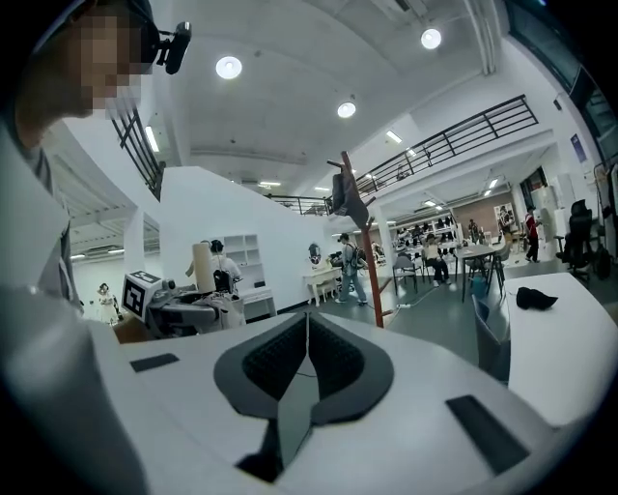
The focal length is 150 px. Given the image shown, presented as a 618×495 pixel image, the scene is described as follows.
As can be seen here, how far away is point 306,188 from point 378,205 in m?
4.561

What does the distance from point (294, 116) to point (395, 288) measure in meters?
5.938

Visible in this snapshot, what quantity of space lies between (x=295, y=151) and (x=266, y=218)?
4.261m

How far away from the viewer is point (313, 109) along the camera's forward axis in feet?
12.284

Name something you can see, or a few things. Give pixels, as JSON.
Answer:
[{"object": "railed mezzanine", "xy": [463, 131]}]

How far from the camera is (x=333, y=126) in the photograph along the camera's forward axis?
4.417m

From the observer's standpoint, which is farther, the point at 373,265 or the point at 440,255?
the point at 440,255

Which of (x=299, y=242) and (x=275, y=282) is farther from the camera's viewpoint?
(x=299, y=242)

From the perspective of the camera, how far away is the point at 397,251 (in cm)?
407.2

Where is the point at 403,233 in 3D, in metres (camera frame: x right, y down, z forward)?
(2.781, -0.331, 3.953)

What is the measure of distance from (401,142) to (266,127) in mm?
5646

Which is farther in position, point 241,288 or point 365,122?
point 365,122

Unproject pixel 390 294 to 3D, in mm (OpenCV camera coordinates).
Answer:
(1827, 1140, 2996)

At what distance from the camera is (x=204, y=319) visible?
0.627ft

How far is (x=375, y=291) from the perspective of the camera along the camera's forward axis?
1.900ft

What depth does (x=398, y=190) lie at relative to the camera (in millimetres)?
3700

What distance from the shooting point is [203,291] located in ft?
0.731

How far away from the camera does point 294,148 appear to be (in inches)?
218.06
